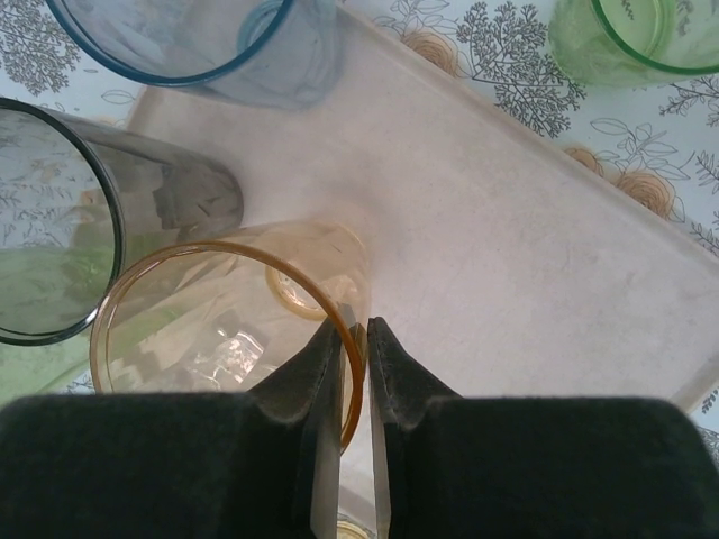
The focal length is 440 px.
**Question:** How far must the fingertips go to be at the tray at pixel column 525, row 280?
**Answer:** ~15.6 cm

